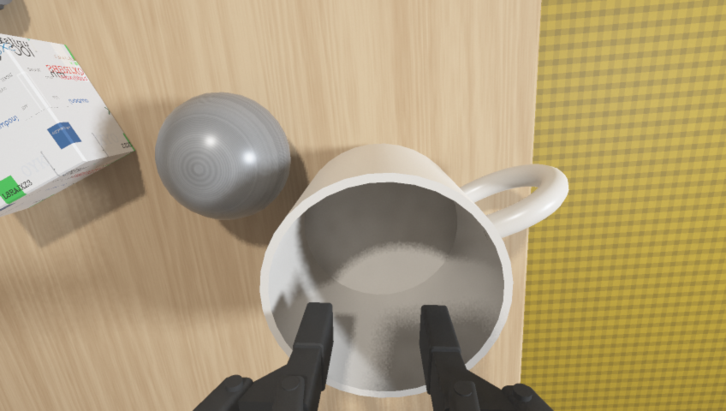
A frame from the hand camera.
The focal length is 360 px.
Which of the mug at column 398, row 261 or the ball at column 223, row 156 is the shorter distance from the camera? Answer: ball
Tell me how much more distant the surface at column 246, row 317 is than the box at column 49, row 123. (in m) Leave out the unit. Answer: 0.067
Which sits further from the lens, the surface at column 92, row 35 or the surface at column 593, row 90? Answer: surface at column 593, row 90
closer one? the surface at column 612, row 305 / the surface at column 417, row 269 Answer: surface at column 417, row 269
need distance the ball at column 223, row 156 to the surface at column 546, row 205
(in m) Leave out the unit. Answer: 0.120
For the log: distance between the surface at column 417, row 269 and the box at column 49, row 123, in m? Leave out the unit. Answer: 0.187
I need to know which is nearer the camera, the surface at column 546, row 205 or the surface at column 160, row 28. Answer: surface at column 546, row 205
